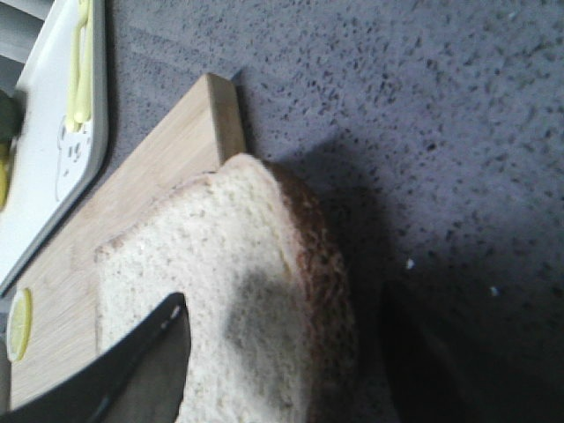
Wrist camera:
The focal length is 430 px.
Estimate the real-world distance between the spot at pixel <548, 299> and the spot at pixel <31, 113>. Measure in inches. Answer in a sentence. The actual distance between the spot at pixel <548, 299> and the spot at pixel <31, 113> is close to 23.1 in.
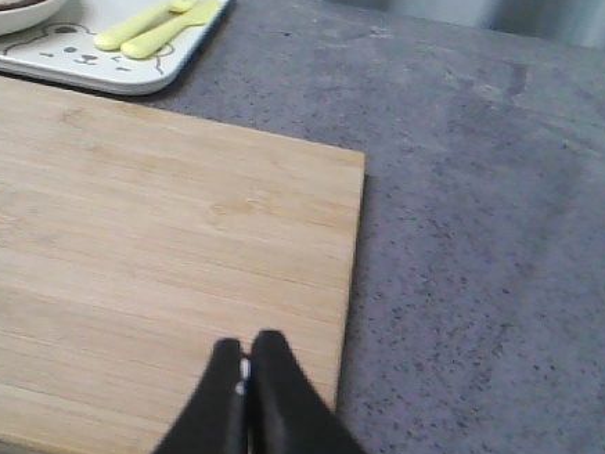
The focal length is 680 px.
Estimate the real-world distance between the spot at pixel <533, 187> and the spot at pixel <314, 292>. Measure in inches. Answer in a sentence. The actual distance between the spot at pixel <533, 187> and the spot at pixel <314, 292> is close to 8.1 in.
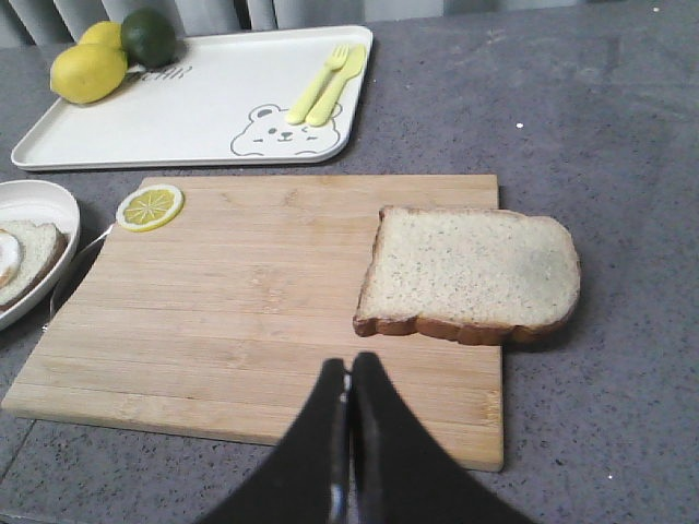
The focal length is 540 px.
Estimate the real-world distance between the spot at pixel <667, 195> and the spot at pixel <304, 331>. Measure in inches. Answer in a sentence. The actual distance between the spot at pixel <667, 195> and the spot at pixel <304, 331> is close to 11.8 in.
